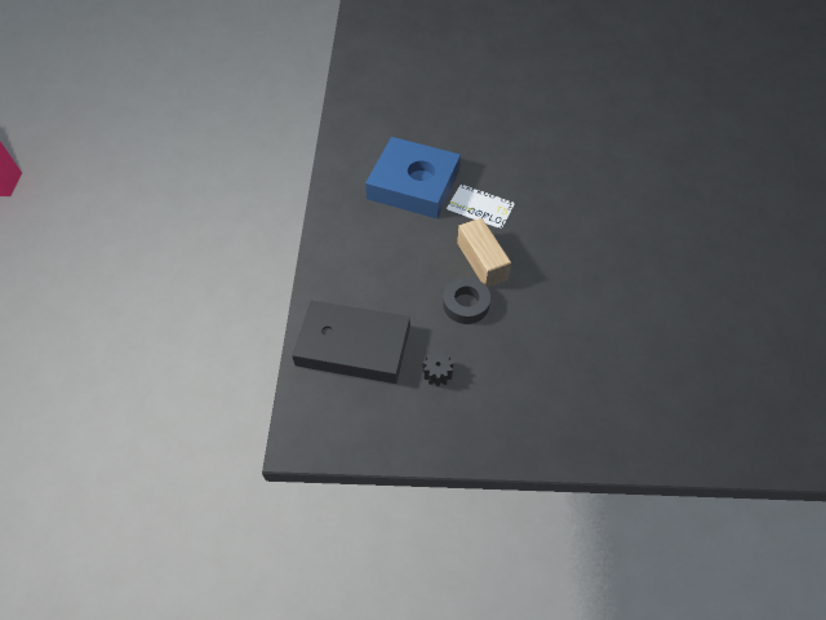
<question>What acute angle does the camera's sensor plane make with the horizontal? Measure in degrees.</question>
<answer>about 33 deg</answer>
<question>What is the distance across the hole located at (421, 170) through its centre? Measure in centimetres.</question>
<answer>about 4.0 centimetres</answer>
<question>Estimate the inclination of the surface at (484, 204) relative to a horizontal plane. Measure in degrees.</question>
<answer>about 0 deg</answer>
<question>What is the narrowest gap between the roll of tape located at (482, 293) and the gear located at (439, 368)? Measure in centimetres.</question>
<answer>about 6.0 centimetres</answer>
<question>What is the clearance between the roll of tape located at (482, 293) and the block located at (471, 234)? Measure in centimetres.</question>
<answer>about 0.6 centimetres</answer>
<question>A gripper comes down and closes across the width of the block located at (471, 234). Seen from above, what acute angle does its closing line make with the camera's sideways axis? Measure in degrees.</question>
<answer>about 24 deg</answer>
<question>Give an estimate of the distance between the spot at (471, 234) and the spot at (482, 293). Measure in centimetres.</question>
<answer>about 8.4 centimetres</answer>
